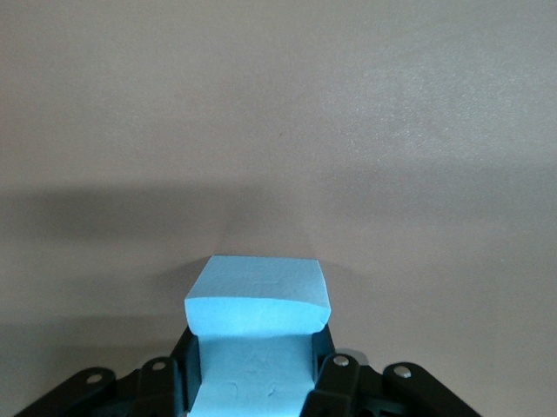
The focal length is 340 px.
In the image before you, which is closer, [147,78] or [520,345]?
[147,78]

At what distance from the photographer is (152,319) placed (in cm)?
19.8

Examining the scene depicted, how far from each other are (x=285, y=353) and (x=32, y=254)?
6.28 inches

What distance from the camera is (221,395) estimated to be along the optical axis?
0.450ft

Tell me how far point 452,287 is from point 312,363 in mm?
106

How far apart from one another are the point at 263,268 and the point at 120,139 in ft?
0.34

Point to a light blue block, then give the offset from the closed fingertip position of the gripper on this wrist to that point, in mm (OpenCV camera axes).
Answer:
(258,300), offset (2, -25, -33)

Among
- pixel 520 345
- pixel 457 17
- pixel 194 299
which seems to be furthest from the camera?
pixel 520 345

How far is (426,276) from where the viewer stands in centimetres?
19.2

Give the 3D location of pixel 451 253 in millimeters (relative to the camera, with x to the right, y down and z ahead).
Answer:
(97, 25, 190)

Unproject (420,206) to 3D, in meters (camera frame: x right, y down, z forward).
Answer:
(0.078, -0.002, 0.186)

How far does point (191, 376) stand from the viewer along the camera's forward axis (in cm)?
12.6

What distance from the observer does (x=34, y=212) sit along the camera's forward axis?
18.9 cm

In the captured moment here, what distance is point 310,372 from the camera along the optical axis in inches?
5.35

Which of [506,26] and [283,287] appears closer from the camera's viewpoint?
[283,287]

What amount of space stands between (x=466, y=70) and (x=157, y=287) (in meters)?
0.21

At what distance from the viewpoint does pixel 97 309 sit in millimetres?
198

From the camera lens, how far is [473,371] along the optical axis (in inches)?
7.92
